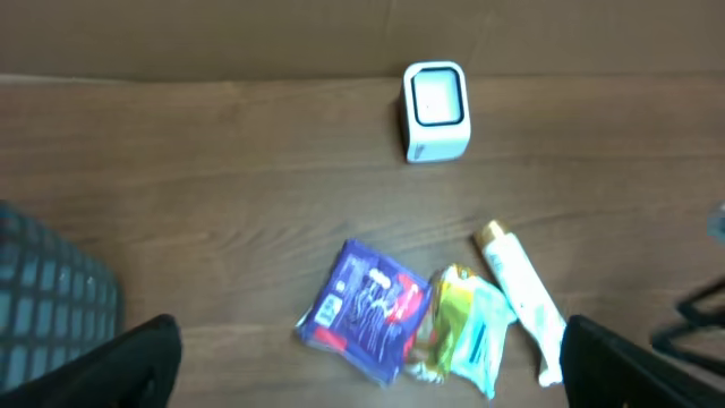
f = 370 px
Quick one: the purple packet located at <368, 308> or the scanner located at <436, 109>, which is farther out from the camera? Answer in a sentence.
I'd go with the scanner.
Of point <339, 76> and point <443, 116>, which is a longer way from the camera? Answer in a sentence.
Point <339, 76> lies farther out.
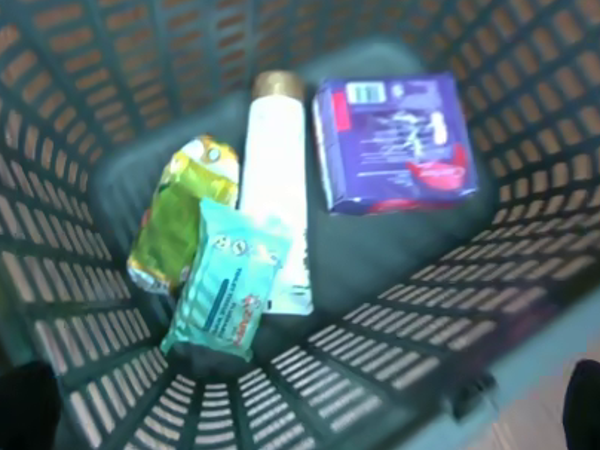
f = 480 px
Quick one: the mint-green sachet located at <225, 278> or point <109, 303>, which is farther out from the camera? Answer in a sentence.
I'd go with the mint-green sachet located at <225, 278>.
